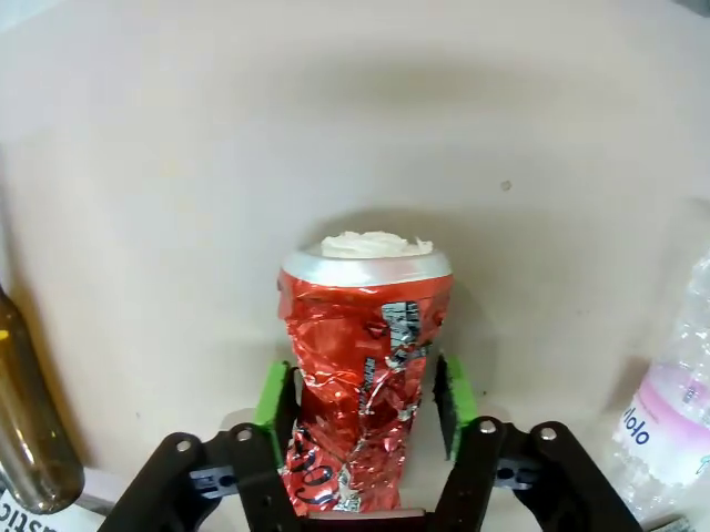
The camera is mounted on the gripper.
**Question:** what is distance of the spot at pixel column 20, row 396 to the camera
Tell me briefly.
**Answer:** Roughly 151 mm from the viewpoint.

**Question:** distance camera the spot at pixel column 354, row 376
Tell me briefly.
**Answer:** Estimated at 113 mm.

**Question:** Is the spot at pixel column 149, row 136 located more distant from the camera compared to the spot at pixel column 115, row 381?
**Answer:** No.

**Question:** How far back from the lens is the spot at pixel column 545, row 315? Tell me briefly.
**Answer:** 153 mm, roughly.

